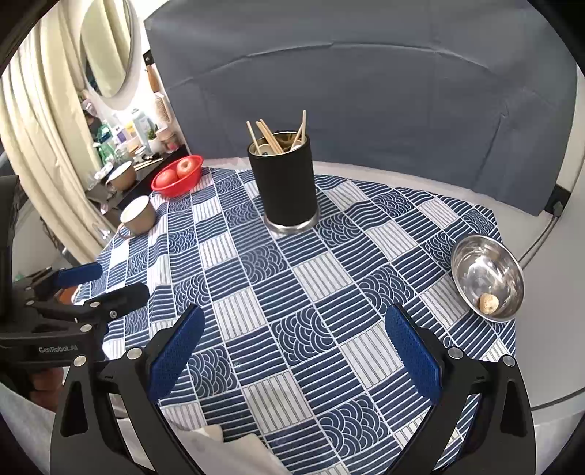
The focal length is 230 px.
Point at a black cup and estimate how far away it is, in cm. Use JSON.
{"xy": [285, 178], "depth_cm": 34.1}
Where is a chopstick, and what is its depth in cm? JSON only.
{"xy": [256, 140], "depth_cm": 36.5}
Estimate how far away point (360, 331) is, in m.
0.28
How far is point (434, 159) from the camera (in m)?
0.41
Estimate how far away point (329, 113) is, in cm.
44.5
